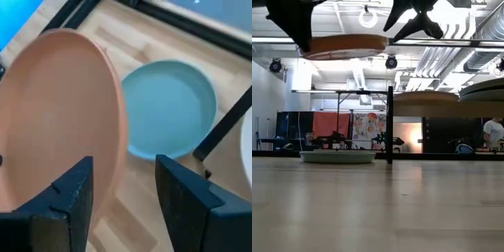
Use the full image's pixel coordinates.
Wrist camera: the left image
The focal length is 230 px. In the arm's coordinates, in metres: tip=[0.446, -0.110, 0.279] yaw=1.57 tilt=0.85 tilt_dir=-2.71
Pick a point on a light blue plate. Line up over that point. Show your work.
Light blue plate: at (169, 105)
Where the gripper would land: (190, 202)
Gap right in the picture ≈ -0.012 m
Gap up in the picture ≈ 0.166 m
Picture right, in the arm's axes = (cos(yaw), sin(yaw)) = (cos(1.57), sin(1.57)) = (0.001, 1.000)
Picture up, in the arm's axes = (-sin(yaw), cos(yaw)) = (-1.000, 0.001)
Move = gap right × picture right + gap up × picture up = -0.012 × (0.001, 1.000) + 0.166 × (-1.000, 0.001) = (-0.166, -0.012) m
New position = tip + move = (0.446, -0.110) + (-0.166, -0.012) = (0.280, -0.122) m
Distance to move = √((-0.166)² + (-0.012)²) = 0.166 m
Already lined up (within 0.02 m)? 0.166 ≥ 0.02, so no
